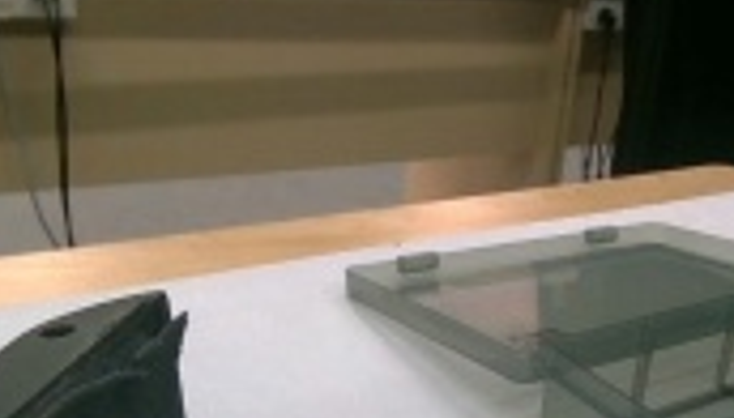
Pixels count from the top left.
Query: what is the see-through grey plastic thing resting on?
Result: it's resting on the white surface of the table.
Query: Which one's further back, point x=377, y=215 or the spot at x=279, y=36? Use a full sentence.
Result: Of point x=377, y=215 and the spot at x=279, y=36, the one with the larger depth is the spot at x=279, y=36.
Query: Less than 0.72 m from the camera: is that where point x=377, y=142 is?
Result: No.
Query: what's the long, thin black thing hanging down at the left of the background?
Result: cable
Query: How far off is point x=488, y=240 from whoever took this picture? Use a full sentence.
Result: Point x=488, y=240 has a depth from the camera of 0.51 m.
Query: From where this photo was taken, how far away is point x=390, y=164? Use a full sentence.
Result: The depth at point x=390, y=164 is 1.75 m.
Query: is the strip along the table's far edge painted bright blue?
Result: no, the strip along the far edge is a light wood colour.
